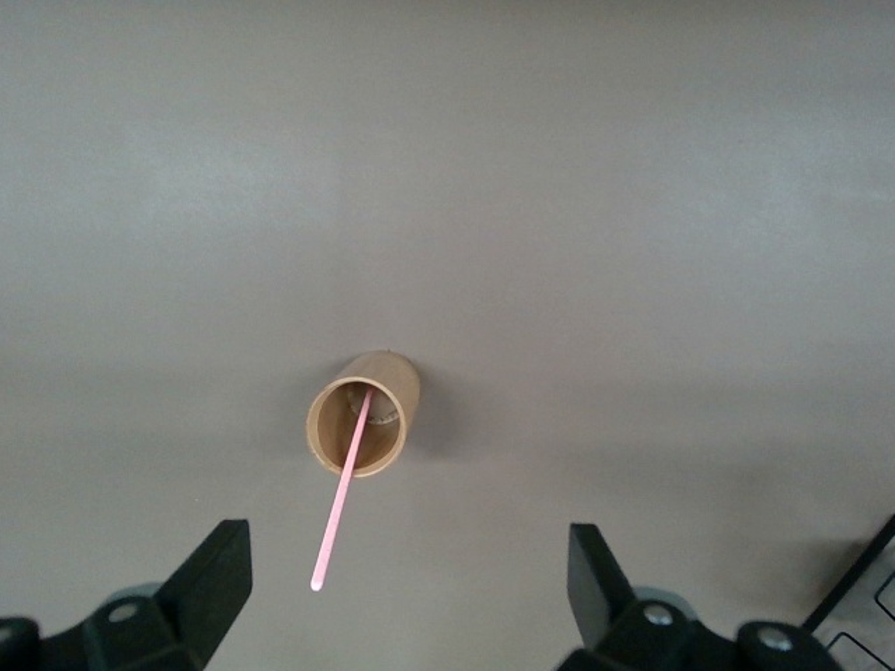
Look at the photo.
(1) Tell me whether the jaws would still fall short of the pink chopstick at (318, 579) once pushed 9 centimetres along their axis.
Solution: Yep
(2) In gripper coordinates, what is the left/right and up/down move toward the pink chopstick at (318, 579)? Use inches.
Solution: Shift 2.9 inches left and 4.6 inches down.
